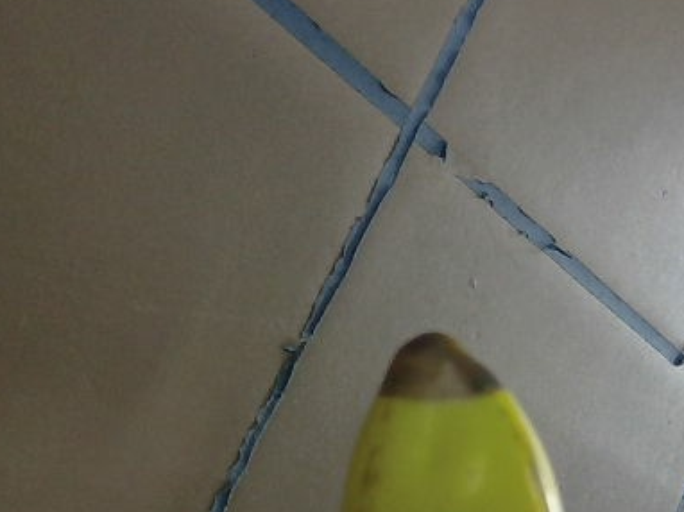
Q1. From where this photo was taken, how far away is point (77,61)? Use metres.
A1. Maybe 0.274 m.

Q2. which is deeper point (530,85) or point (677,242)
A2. Point (677,242) sits farther back.

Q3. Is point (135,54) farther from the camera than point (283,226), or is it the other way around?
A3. I'd go with point (283,226).

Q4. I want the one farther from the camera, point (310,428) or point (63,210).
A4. That would be point (310,428).

